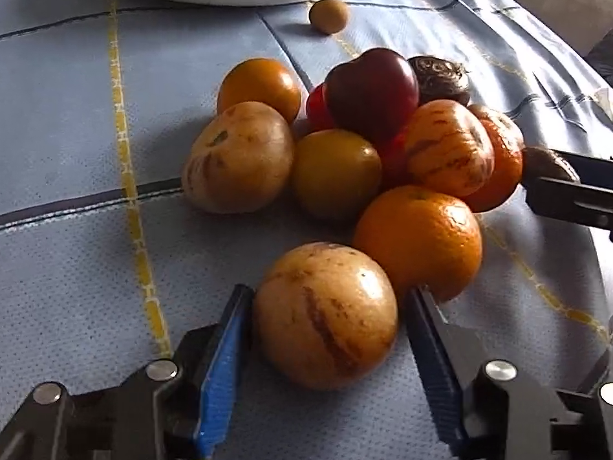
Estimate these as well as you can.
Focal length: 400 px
If you reflected this image in a mirror held along its side edge, would the reflection show the orange seen at (420, 240) to the left or right of the tan striped fruit seen at (326, 315)?
left
To keep the orange seen at (420, 240) from colliding with the tan striped fruit seen at (326, 315), which sideways direction in the image should it not be moved, right or left?
left
With y measured upward from the image's bottom edge, which of the tan striped fruit seen at (326, 315) or the orange seen at (420, 240) comes first when sorting by y ascending?
the tan striped fruit
If you slide a sheet of paper down over the printed photo from its top edge, which of the tan striped fruit seen at (326, 315) or the orange seen at (420, 240) gets hidden first?
the orange
